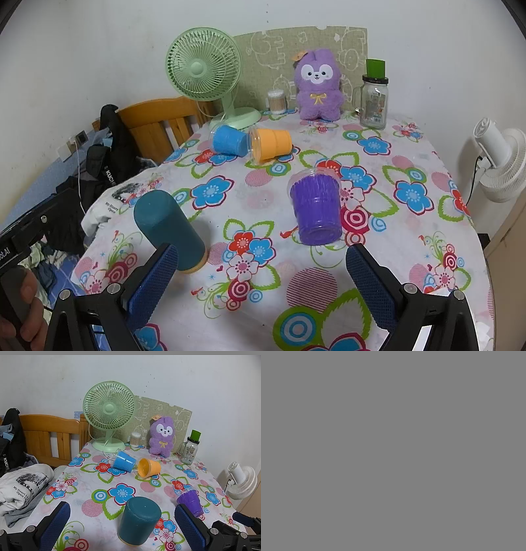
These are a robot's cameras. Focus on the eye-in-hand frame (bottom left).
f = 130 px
- How wide does the hand have to open to take the blue cup at pixel (123, 461) in cm?
- About 7.2 cm
- Is the width of the orange cup at pixel (148, 467) above 7 cm? Answer yes or no.
- Yes
- I want to know how far the orange cup at pixel (148, 467) is from the camera. Answer in cm.
- About 43.9 cm
